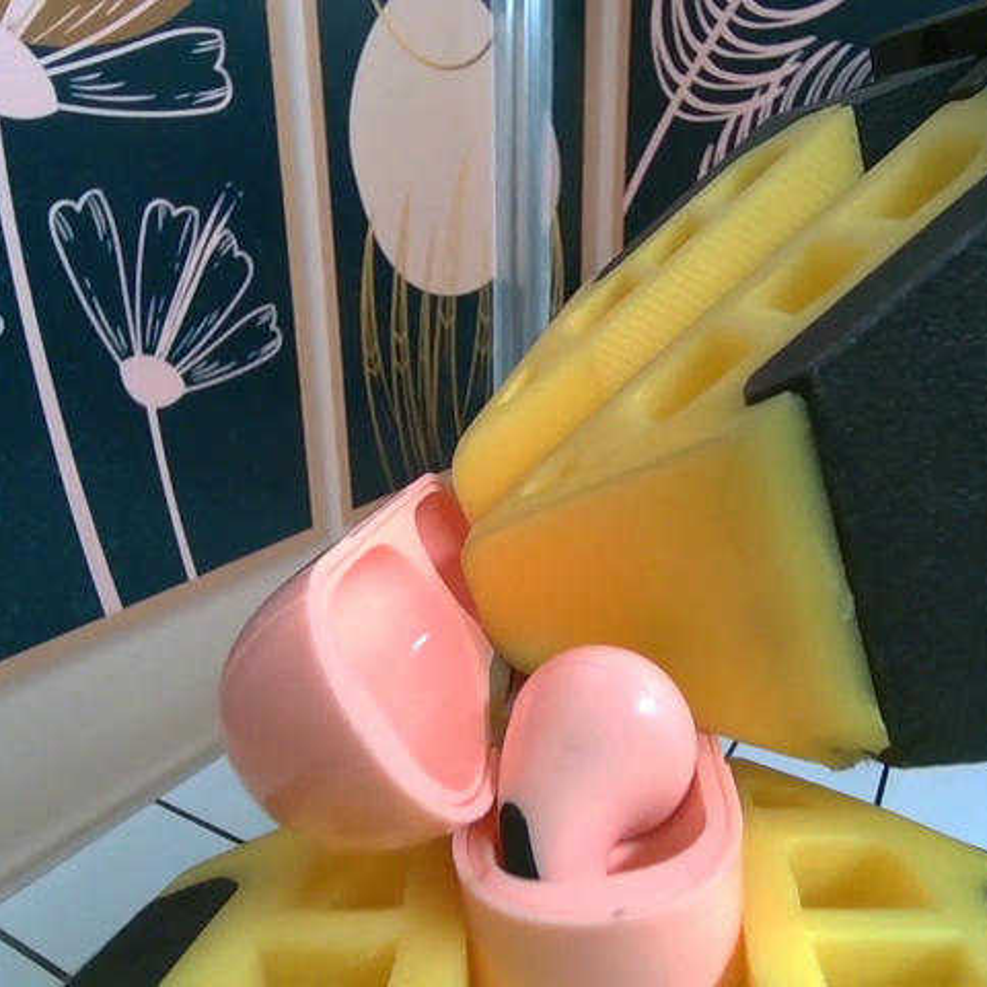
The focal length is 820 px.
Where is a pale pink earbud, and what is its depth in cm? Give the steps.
Position in the image: (599, 749)
Edge pixels: (500, 762), (696, 762)
Apparent size = 696 - 500 = 196 px
Physical size: about 1.6 cm
Distance = focal length * physical size / apparent size = 820 * 1.6 / 196 = 6.7 cm
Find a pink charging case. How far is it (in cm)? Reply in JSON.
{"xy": [356, 739], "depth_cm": 6.3}
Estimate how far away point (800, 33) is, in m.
0.640
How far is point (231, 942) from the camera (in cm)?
6.3
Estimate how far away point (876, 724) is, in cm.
6.5
